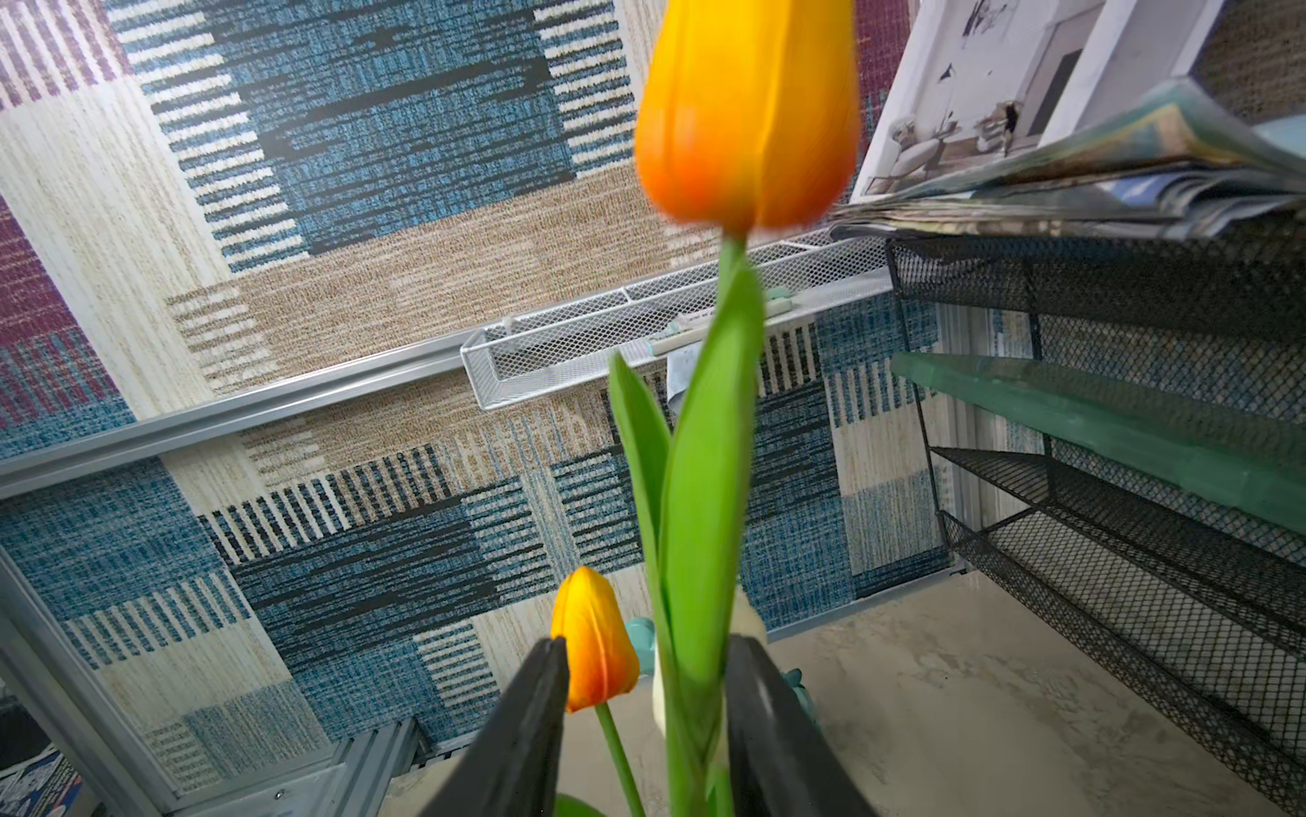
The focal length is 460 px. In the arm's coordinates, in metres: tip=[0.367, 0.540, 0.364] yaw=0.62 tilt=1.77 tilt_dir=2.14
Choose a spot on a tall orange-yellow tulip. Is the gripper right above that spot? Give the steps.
Tall orange-yellow tulip: pixel (587, 617)
Where the gripper would land: (653, 684)
Gap right in the picture ≈ -0.030 m
Gap up in the picture ≈ 0.062 m
Picture right, in the arm's axes = (cos(yaw), sin(yaw)) = (cos(0.62), sin(0.62)) = (0.814, 0.581)
Picture up, in the arm's axes = (-sin(yaw), cos(yaw)) = (-0.581, 0.814)
Move = gap right · picture right + gap up · picture up = -0.030 · (0.814, 0.581) + 0.062 · (-0.581, 0.814) = (-0.060, 0.033) m
New position = tip + move = (0.367, 0.540) + (-0.060, 0.033) = (0.307, 0.573) m
Distance to move = √((-0.060)² + 0.033²) = 0.068 m
Lined up (within 0.02 m)? 0.068 ≥ 0.02, so no
